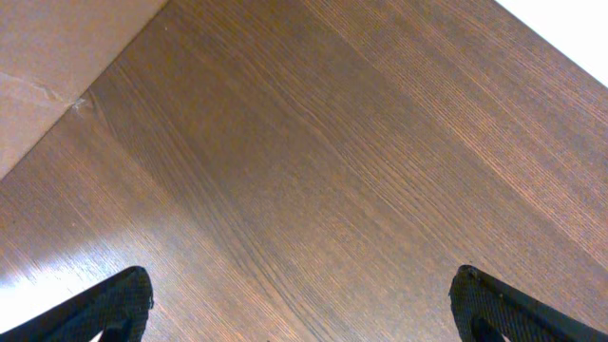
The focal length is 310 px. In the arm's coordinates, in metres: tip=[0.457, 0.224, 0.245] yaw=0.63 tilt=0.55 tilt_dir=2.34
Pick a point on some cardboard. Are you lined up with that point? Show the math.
Cardboard: at (64, 36)
Spot straight below the gripper: (323, 221)
Offset right in the picture ~ -0.279 m
Offset up in the picture ~ 0.198 m
Picture right, in the arm's axes = (cos(yaw), sin(yaw)) = (cos(0.63), sin(0.63)) = (0.808, 0.589)
Picture up, in the arm's axes = (-sin(yaw), cos(yaw)) = (-0.589, 0.808)
Move = offset right * picture right + offset up * picture up = -0.279 * (0.808, 0.589) + 0.198 * (-0.589, 0.808) = (-0.342, -0.004) m
Goal = tip + move = (0.457, 0.224) + (-0.342, -0.004) = (0.115, 0.220) m
Length of the move = sqrt((-0.342)**2 + (-0.004)**2) = 0.342 m
Lined up (within 0.02 m)? 0.342 >= 0.02, so no
